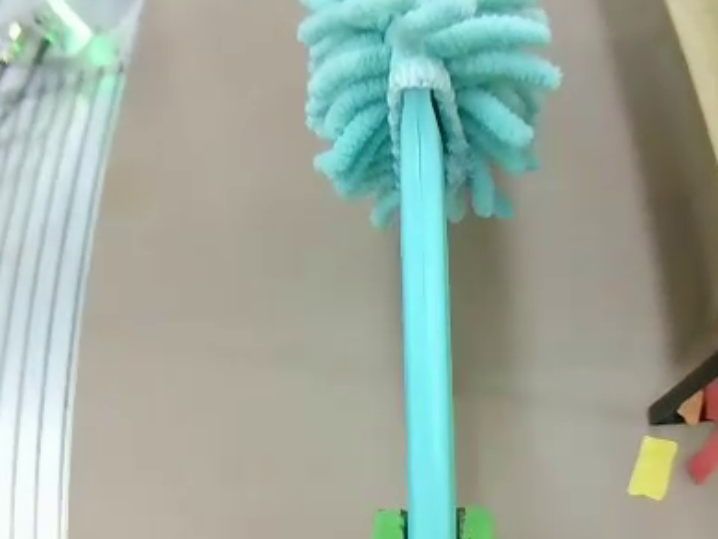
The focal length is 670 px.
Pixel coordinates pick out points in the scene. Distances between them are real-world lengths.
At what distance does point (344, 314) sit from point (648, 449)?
8.43 inches

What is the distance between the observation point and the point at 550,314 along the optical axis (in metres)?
0.415

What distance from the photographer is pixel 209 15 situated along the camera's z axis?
1.894 feet

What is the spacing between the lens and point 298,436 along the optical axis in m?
0.412

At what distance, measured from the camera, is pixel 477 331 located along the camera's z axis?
419 mm

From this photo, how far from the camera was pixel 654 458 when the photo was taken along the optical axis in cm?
36.7

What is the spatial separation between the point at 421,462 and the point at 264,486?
29.7 centimetres

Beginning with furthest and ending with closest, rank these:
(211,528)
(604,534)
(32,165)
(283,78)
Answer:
(32,165) → (283,78) → (211,528) → (604,534)

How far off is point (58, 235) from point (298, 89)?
0.338 metres

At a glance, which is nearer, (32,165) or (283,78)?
(283,78)

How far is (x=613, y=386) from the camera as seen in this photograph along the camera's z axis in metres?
0.390

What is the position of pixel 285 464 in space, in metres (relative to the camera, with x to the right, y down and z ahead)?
(-0.048, 0.122, 0.407)

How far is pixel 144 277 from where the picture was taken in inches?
18.80

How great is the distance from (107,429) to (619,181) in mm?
400

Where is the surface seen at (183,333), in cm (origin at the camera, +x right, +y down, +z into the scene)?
(-12.3, 4.3, 45.5)

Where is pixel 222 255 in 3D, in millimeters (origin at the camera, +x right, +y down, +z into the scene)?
(-98, -11, 473)

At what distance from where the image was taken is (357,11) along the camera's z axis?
0.164 m

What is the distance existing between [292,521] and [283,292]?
153 mm

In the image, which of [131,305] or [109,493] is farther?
[131,305]

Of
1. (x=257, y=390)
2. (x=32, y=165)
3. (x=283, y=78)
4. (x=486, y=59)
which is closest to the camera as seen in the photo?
(x=486, y=59)

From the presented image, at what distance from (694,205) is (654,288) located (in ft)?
0.245

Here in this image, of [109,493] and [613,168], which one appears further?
[613,168]

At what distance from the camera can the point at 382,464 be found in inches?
15.60
